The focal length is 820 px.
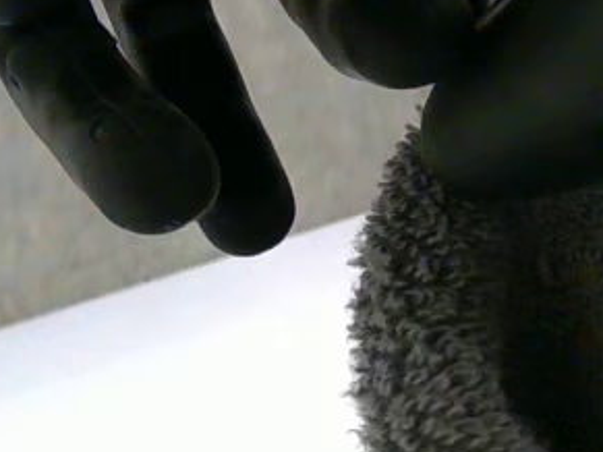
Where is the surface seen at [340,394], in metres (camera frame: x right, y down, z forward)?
(0.019, 0.080, 0.383)

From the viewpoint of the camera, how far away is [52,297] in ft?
2.098

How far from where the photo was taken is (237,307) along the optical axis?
21.18 inches

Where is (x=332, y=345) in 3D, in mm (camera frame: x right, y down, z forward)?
(17, 64, 439)

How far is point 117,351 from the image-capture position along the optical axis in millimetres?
516

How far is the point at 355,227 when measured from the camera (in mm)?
647

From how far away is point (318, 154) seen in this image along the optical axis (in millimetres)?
668

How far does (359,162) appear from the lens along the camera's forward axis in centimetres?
67.8

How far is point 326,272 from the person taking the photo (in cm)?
55.6

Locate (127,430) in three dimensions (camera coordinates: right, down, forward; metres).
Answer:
(-0.085, 0.101, 0.408)

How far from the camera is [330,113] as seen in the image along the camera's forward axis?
0.664 m

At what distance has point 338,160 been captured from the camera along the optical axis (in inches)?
26.49

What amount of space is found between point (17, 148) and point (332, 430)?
0.369 meters
